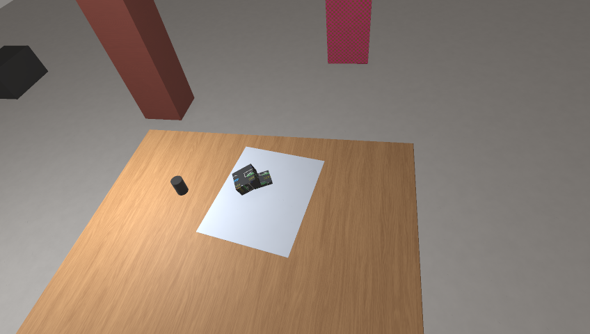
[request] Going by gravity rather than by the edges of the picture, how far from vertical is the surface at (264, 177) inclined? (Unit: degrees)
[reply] 90 deg
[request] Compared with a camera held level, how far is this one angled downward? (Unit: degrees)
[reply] 49 deg
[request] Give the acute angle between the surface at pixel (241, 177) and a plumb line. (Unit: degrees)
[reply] 73 deg
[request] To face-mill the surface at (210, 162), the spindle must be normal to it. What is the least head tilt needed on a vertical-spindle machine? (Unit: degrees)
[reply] 0 deg
